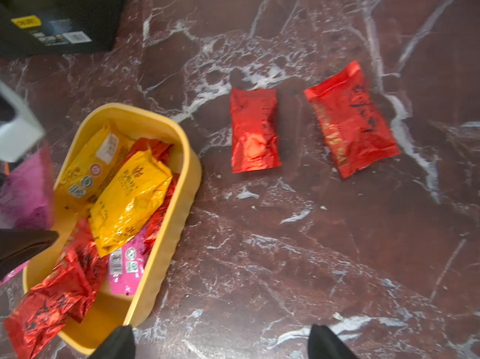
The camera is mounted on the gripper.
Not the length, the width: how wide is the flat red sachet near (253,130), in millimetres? Somewhere near 47 millimetres.
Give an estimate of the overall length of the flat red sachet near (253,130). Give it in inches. I'd say 4 inches.
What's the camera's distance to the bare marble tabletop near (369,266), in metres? Roughly 0.24 metres from the viewpoint.
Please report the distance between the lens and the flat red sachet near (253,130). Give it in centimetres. Maybe 27 centimetres.
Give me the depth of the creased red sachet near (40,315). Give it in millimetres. I'd estimate 245 millimetres.
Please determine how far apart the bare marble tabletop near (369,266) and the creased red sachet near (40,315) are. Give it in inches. Straight line: 13 inches.
